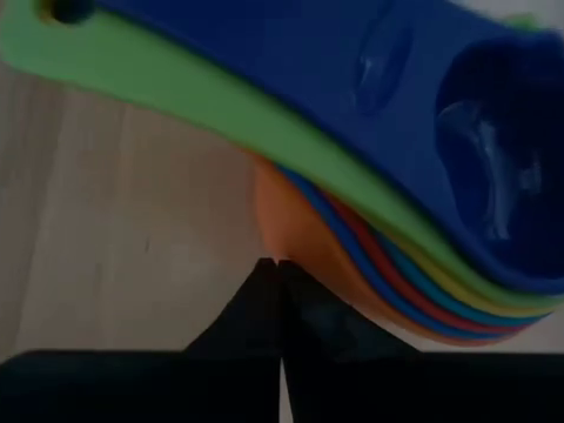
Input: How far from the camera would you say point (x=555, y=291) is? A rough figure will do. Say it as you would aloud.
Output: Seventy-five millimetres
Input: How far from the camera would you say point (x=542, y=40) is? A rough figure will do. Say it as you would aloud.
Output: Eighty-five millimetres
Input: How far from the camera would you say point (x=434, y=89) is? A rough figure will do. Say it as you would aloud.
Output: Sixty-nine millimetres
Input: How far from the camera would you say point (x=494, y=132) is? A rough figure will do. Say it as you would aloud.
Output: Ninety-two millimetres
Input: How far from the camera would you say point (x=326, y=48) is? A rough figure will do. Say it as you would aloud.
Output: Sixty-three millimetres
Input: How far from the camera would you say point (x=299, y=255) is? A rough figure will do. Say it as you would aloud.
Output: One hundred three millimetres
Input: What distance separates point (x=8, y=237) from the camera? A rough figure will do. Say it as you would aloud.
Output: One hundred millimetres
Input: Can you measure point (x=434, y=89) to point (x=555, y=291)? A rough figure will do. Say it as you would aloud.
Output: Forty-four millimetres
